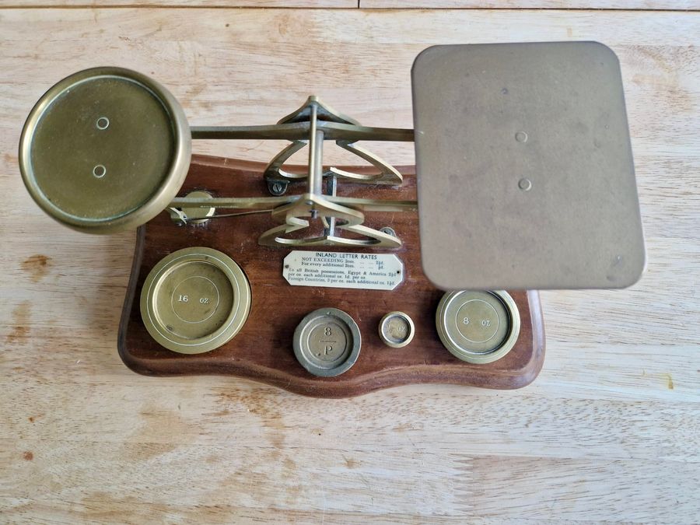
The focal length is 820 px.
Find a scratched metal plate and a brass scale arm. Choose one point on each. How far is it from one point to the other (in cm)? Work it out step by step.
Scratched metal plate: at (525, 168), depth ≈ 39.2 cm
Brass scale arm: at (313, 199), depth ≈ 40.1 cm
Gap in the image plane ≈ 10.3 cm
Depth gap = 40.1 - 39.2 = 0.9 cm
Straight-line distance = sqrt(gap in the image plane^2 + depth gap^2) = sqrt(10.3^2 + 0.9^2) = 10.3 cm
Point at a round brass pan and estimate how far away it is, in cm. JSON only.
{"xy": [105, 149], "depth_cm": 38.5}
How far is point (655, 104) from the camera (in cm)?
55.0
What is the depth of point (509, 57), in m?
0.41
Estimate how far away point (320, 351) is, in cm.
46.0
